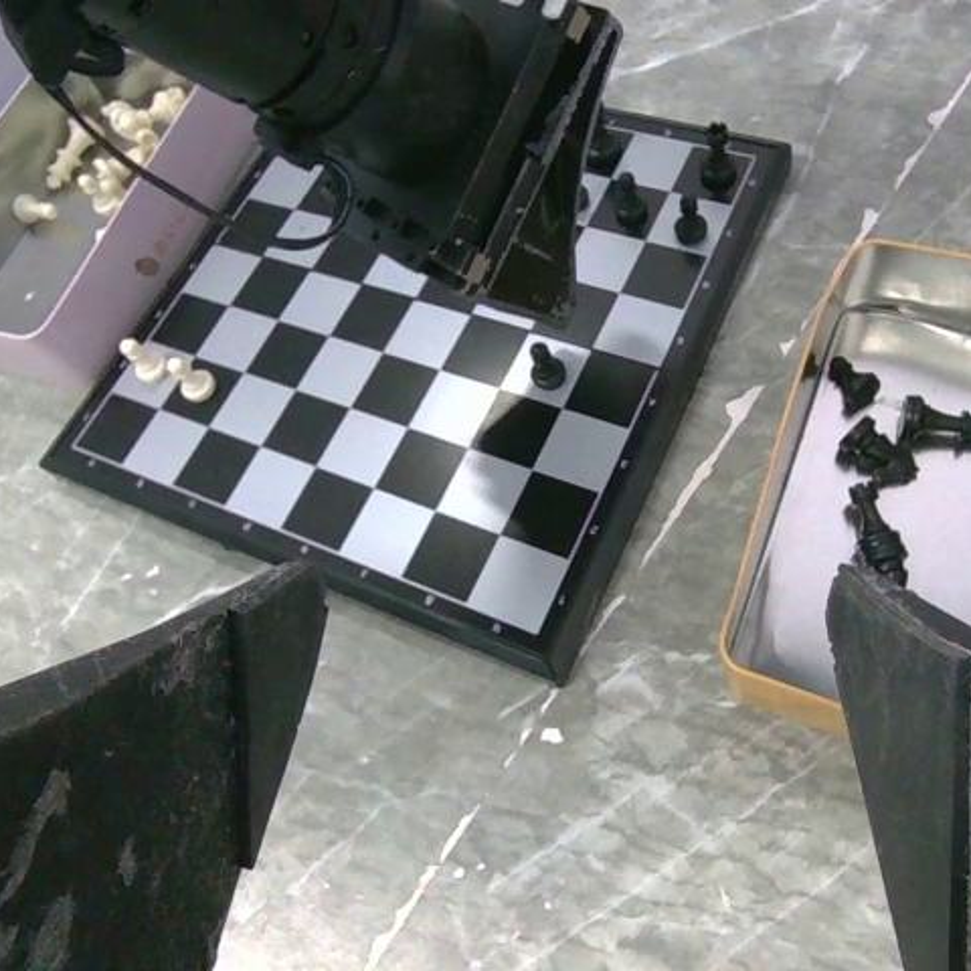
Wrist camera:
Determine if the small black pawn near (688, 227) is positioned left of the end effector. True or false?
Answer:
false
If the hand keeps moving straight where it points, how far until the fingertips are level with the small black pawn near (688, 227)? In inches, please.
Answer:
Something like 10.8 inches.
